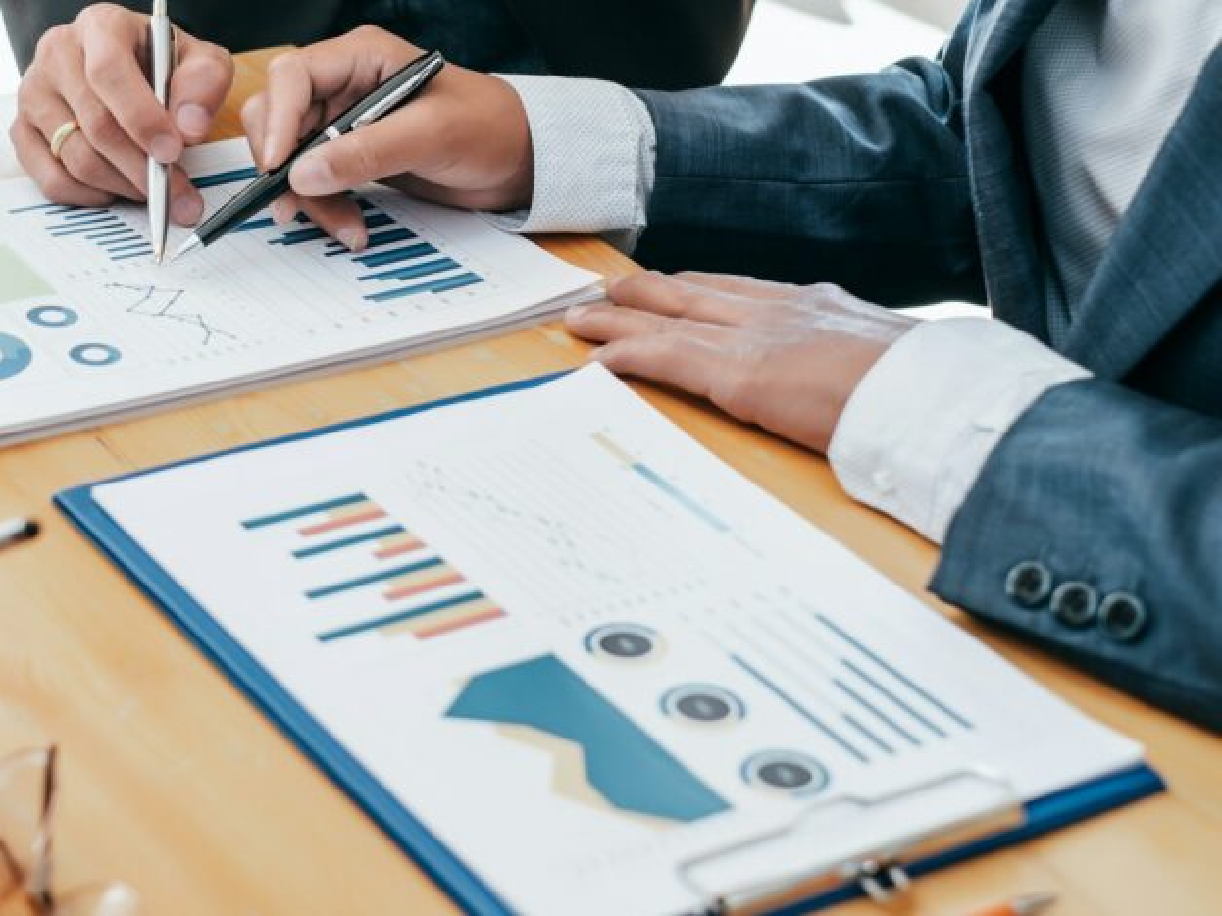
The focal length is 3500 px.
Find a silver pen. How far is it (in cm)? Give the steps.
Pixel: (161, 95)
Opposite edges: (157, 263), (159, 0)
Apparent size = √((159 - 157)² + (263 - 0)²) = 263 px
Actual size ≈ 10.3 cm
Distance from the camera = focal length · actual size / apparent size = 3500 · 10.3 / 263 = 137.1 cm
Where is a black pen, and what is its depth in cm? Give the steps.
Pixel: (330, 132)
Opposite edges: (169, 257), (442, 55)
Apparent size = √((442 - 169)² + (257 - 55)²) = 340 px
Actual size ≈ 12.9 cm
Distance from the camera = focal length · actual size / apparent size = 3500 · 12.9 / 340 = 132.8 cm
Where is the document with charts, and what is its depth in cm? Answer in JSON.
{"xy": [118, 310], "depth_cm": 127.1}
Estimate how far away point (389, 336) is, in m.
1.25
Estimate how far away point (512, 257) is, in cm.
132.1
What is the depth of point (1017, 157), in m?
1.38
